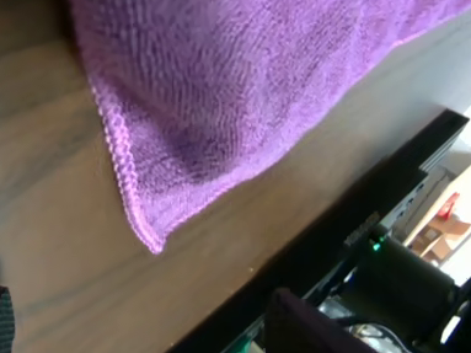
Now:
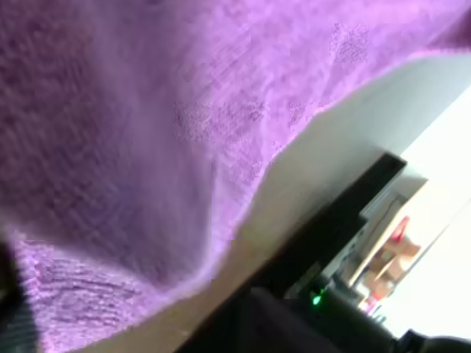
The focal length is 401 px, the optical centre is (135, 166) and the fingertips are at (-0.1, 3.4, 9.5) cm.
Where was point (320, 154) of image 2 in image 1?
[385, 99]
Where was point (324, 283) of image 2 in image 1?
[383, 232]
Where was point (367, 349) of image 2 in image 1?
[425, 294]
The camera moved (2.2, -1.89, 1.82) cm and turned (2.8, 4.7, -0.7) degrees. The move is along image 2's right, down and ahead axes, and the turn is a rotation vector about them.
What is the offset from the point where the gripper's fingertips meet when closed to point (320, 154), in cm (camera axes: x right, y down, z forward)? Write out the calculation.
In image 1: (385, 99)
Lens distortion: small
With the camera's turn undone = (385, 99) rotated by (-2.8, -4.7, 0.7) degrees = (341, 124)
Disparity in y = 124 - 154 = -30 px
Pixels from centre = 124 - 166 = -42 px
Depth = (focal length * move down - pixels from centre * move ahead) / disparity = (401 * (-1.89) - (-42) * 1.82) / (-30) = (-757.89 - (-76.44)) / (-30) = -681.45 / (-30) = 22.7 cm
Right of the camera = (x - centre x) * depth / focal length = (320 - 135) * 22.7 / 401 = 10.5 cm
Down from the camera = (y - centre y) * depth / focal length = (154 - 166) * 22.7 / 401 = -0.7 cm
From the fingertips = (right, down, depth) - fingertips = (10.5, -0.7, 22.7) - (-0.1, 3.4, 9.5) = (10.6, -4.1, 13.2) cm
Between the fingers? no
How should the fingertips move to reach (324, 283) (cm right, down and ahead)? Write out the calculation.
In image 1: (383, 232)
Lens distortion: small
With the camera's turn undone = (383, 232) rotated by (-2.8, -4.7, 0.7) degrees = (341, 252)
Disparity in y = 252 - 283 = -31 px
Pixels from centre = 252 - 166 = 86 px
Depth = (focal length * move down - pixels from centre * move ahead) / disparity = (401 * (-1.89) - 86 * 1.82) / (-31) = (-757.89 - 156.52) / (-31) = -914.41 / (-31) = 29.5 cm
Right of the camera = (x - centre x) * depth / focal length = (324 - 135) * 29.5 / 401 = 13.9 cm
Down from the camera = (y - centre y) * depth / focal length = (283 - 166) * 29.5 / 401 = 8.6 cm
From the fingertips = (right, down, depth) - fingertips = (13.9, 8.6, 29.5) - (-0.1, 3.4, 9.5) = (14.0, 5.2, 20.0) cm
Between the fingers? no
